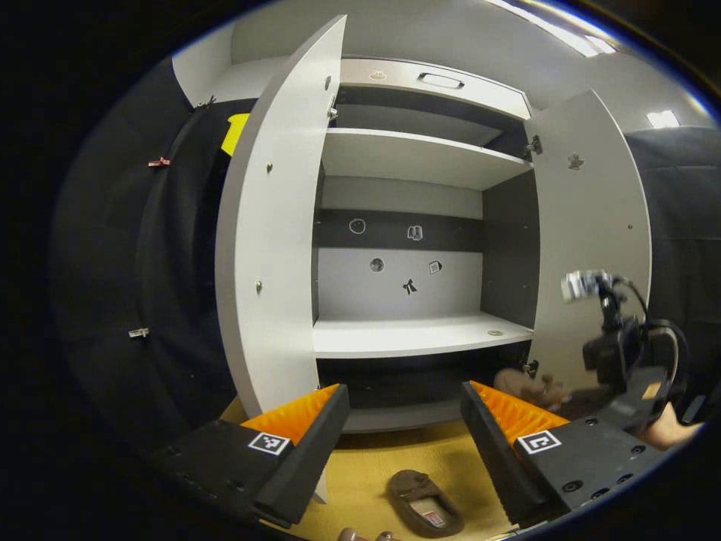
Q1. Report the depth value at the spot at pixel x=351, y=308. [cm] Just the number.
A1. 67.4

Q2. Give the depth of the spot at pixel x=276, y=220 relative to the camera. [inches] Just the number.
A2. 8.2

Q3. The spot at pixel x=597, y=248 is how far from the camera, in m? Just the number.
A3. 0.252

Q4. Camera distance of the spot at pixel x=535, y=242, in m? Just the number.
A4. 0.430

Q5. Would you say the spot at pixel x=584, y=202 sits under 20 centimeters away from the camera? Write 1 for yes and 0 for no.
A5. 0

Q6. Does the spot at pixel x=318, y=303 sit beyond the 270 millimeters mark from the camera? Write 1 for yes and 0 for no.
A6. 1

